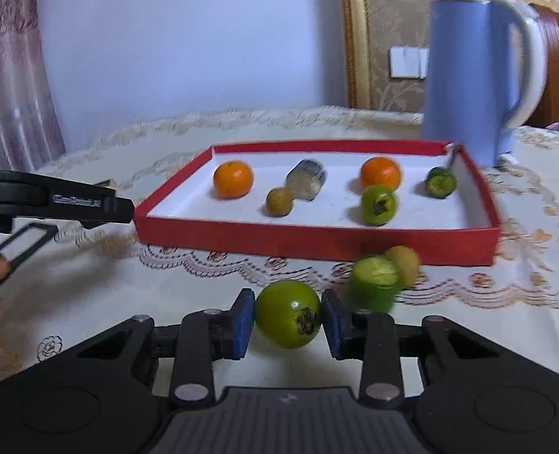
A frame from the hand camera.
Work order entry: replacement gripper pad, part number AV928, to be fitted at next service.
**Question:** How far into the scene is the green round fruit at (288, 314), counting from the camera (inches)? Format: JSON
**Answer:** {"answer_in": 5.1}

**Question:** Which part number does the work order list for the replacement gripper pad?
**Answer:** The work order lists part number AV928.

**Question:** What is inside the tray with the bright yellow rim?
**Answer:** The rim is red; it holds fruit-like items.

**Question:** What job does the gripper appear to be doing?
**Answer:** Picking up a round green fruit.

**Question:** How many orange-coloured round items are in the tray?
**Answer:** There are two orange round items in the tray.

